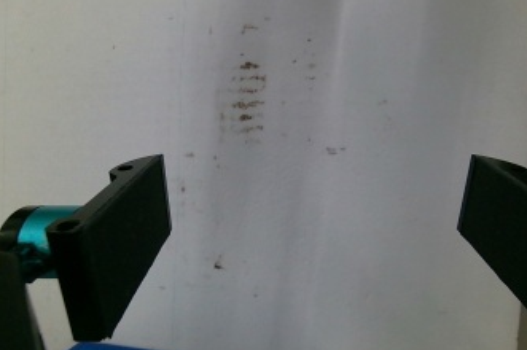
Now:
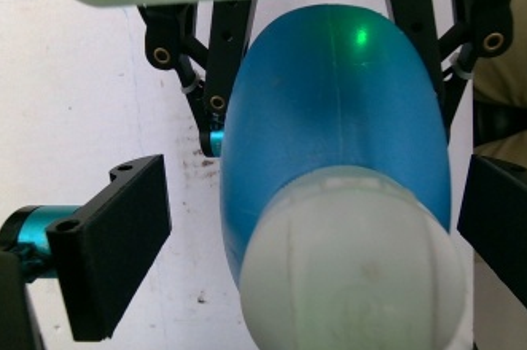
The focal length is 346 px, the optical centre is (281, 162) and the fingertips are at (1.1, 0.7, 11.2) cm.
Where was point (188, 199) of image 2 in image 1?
[220, 154]
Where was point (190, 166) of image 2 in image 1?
[227, 119]
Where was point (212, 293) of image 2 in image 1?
[231, 259]
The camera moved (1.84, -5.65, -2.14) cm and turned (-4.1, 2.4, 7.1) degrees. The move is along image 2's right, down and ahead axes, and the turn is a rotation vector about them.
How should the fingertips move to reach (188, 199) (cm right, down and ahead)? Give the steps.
In image 1: (220, 154)
Lens distortion: small
With the camera's turn undone = (220, 154) rotated by (4.1, -2.4, -7.1) degrees = (203, 138)
Parallax in y = 138 − 199 = -61 px
Pixels from centre = 138 − 162 = -24 px
Depth = (focal length × move down − pixels from centre × move ahead) / parallax = (346 × (-5.65) − (-24) × (-2.14)) / (-61) = (-1954.9 − 51.36) / (-61) = -2006.26 / (-61) = 32.9 cm
Right of the camera = (x − centre x) × depth / focal length = (188 − 281) × 32.9 / 346 = -8.8 cm
Down from the camera = (y − centre y) × depth / focal length = (199 − 162) × 32.9 / 346 = 3.5 cm
Offset = (right, down, depth) − fingertips = (-8.8, 3.5, 32.9) − (1.1, 0.7, 11.2) = (-9.9, 2.8, 21.7) cm
Between the fingers? no
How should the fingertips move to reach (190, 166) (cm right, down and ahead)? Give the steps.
In image 1: (227, 119)
Lens distortion: small
With the camera's turn undone = (227, 119) rotated by (4.1, -2.4, -7.1) degrees = (205, 101)
Parallax in y = 101 − 166 = -65 px
Pixels from centre = 101 − 162 = -61 px
Depth = (focal length × move down − pixels from centre × move ahead) / parallax = (346 × (-5.65) − (-61) × (-2.14)) / (-65) = (-1954.9 − 130.54) / (-65) = -2085.44 / (-65) = 32.1 cm
Right of the camera = (x − centre x) × depth / focal length = (190 − 281) × 32.1 / 346 = -8.4 cm
Down from the camera = (y − centre y) × depth / focal length = (166 − 162) × 32.1 / 346 = 0.4 cm
Offset = (right, down, depth) − fingertips = (-8.4, 0.4, 32.1) − (1.1, 0.7, 11.2) = (-9.5, -0.3, 20.9) cm
Between the fingers? no
